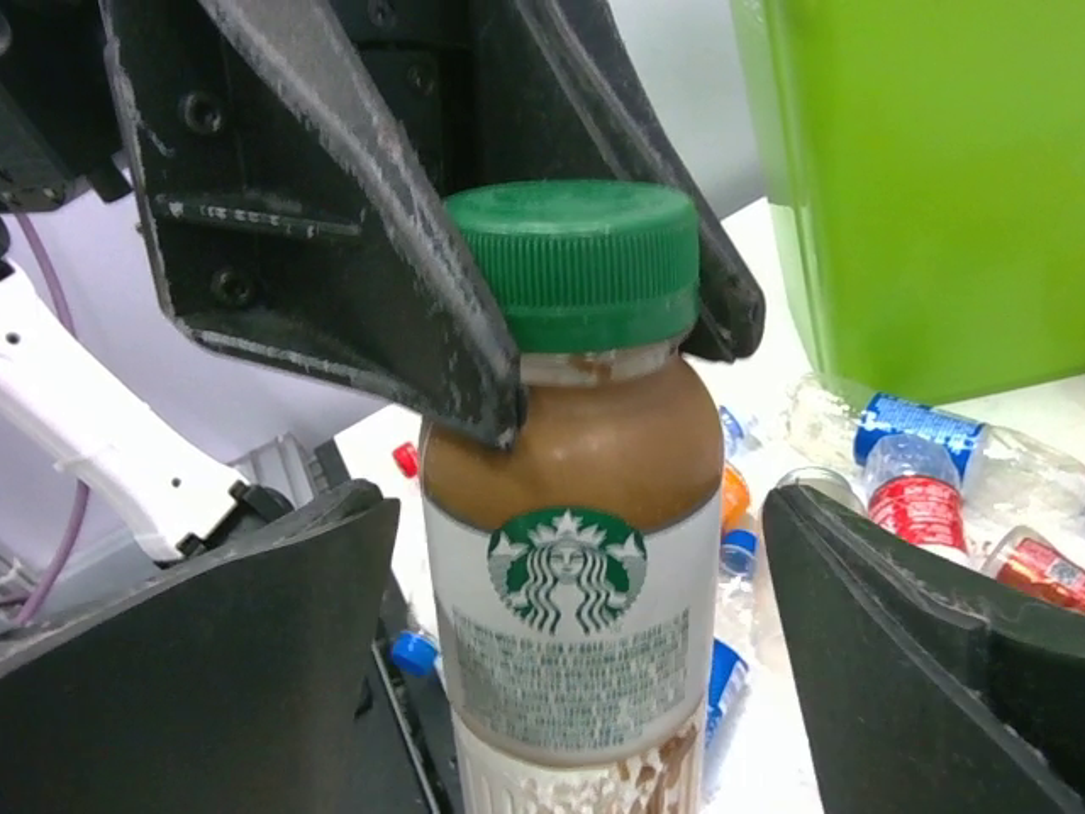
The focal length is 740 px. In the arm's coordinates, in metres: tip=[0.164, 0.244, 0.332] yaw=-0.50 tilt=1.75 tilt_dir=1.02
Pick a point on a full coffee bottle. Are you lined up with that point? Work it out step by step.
Full coffee bottle: at (577, 509)
Spot straight below the gripper: (576, 496)
Gap right in the picture ~ 0.011 m
Gap up in the picture ~ -0.034 m
Picture right, in the arm's axes = (cos(yaw), sin(yaw)) = (cos(-0.50), sin(-0.50)) = (0.878, -0.479)
Picture up, in the arm's axes = (-sin(yaw), cos(yaw)) = (0.479, 0.878)
Move = gap right * picture right + gap up * picture up = 0.011 * (0.878, -0.479) + (-0.034) * (0.479, 0.878) = (-0.007, -0.035) m
New position = tip + move = (0.164, 0.244) + (-0.007, -0.035) = (0.157, 0.209) m
Length of the move = sqrt((-0.007)**2 + (-0.035)**2) = 0.036 m
Lined up (within 0.02 m)? 0.036 >= 0.02, so no
